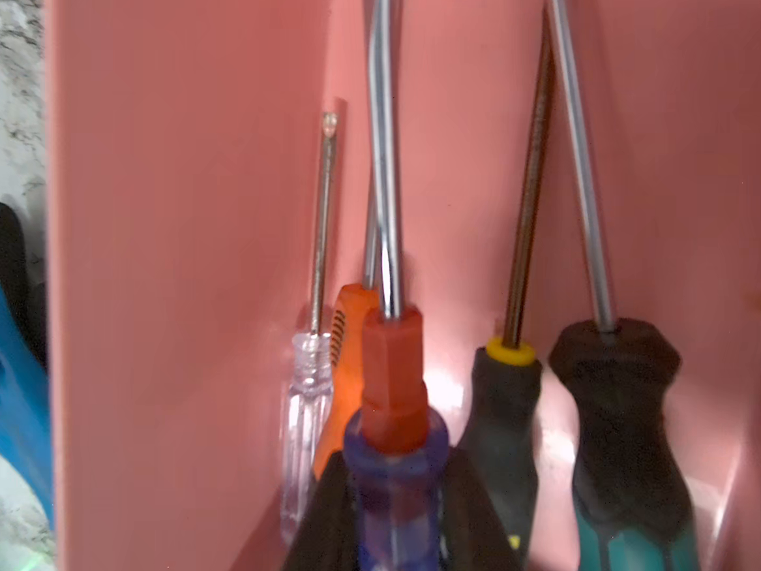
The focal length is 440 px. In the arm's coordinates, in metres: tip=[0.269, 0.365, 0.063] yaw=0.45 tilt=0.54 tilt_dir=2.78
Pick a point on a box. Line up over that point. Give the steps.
Box: pixel (199, 112)
Going straight down, the gripper lands at: (448, 383)
Offset right in the image ~ -0.048 m
Offset up in the image ~ 0.075 m
Image right, in the arm's axes = (cos(yaw), sin(yaw)) = (cos(0.45), sin(0.45)) = (0.900, 0.435)
Image up, in the arm's axes = (-sin(yaw), cos(yaw)) = (-0.435, 0.900)
Move = offset right * image right + offset up * image up = -0.048 * (0.900, 0.435) + 0.075 * (-0.435, 0.900) = (-0.076, 0.047) m
New position = tip + move = (0.269, 0.365) + (-0.076, 0.047) = (0.193, 0.412) m
Distance to move = sqrt((-0.076)**2 + 0.047**2) = 0.089 m
Already lined up (within 0.02 m)? 0.089 >= 0.02, so no
